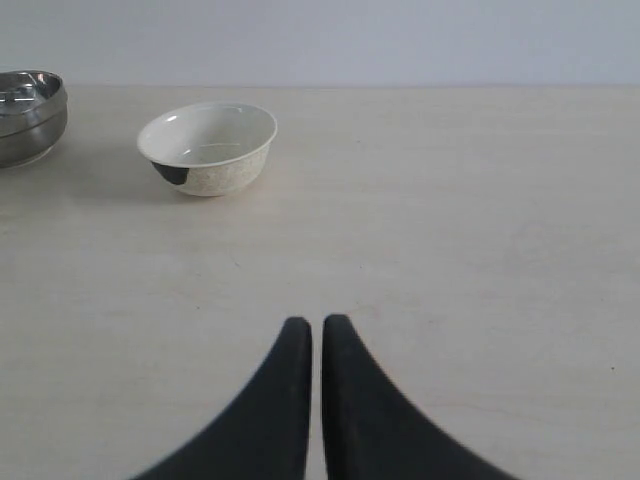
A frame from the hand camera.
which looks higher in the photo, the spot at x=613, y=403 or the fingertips In the photo, the fingertips appear higher than the spot at x=613, y=403.
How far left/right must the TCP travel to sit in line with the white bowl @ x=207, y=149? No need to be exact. It's 0.11 meters to the left.
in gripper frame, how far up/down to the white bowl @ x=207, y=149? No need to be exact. It's 0.04 meters down in the gripper's frame.
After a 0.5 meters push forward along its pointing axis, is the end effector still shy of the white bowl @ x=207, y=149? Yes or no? No
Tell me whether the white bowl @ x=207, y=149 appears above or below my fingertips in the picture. The white bowl @ x=207, y=149 appears above the fingertips in the picture.
